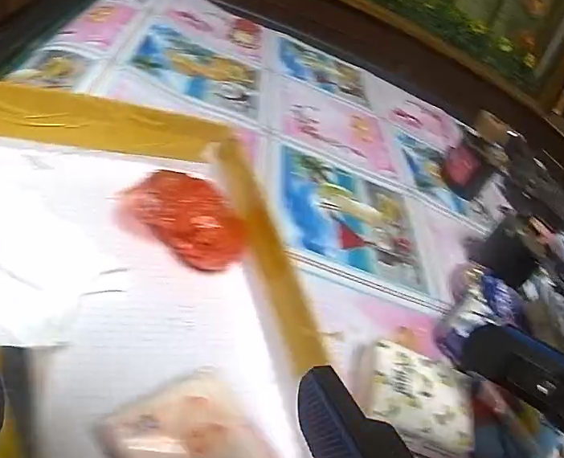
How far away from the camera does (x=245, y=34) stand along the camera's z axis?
60.6cm

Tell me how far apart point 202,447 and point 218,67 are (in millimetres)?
409

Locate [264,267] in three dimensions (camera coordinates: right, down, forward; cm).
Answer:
(-0.9, 2.1, 26.9)

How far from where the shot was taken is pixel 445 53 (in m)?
1.34

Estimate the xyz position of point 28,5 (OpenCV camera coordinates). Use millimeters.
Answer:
(-263, -252, 449)

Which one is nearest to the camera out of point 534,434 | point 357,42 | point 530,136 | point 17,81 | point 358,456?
point 358,456

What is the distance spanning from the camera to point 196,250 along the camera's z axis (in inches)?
10.08

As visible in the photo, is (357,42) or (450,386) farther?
(357,42)

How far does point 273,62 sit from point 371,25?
0.85m

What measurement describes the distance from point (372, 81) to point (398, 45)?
0.74m

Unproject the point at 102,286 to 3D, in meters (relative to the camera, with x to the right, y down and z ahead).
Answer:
(-0.087, 0.028, 0.230)

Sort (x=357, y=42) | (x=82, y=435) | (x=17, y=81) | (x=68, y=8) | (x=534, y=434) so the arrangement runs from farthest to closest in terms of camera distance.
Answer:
(x=357, y=42) → (x=68, y=8) → (x=17, y=81) → (x=534, y=434) → (x=82, y=435)

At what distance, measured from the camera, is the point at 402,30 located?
130.1 centimetres

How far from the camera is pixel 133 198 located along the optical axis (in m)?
0.25

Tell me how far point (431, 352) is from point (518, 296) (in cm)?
12.3

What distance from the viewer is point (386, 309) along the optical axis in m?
0.34

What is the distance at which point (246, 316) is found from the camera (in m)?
0.27

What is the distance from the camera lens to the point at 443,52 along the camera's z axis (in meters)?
1.34

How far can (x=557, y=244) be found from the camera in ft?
2.00

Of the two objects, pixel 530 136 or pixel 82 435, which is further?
pixel 530 136

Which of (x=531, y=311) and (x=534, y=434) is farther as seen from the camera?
(x=531, y=311)

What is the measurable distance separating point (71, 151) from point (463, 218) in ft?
1.28

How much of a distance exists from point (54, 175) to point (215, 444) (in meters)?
0.18
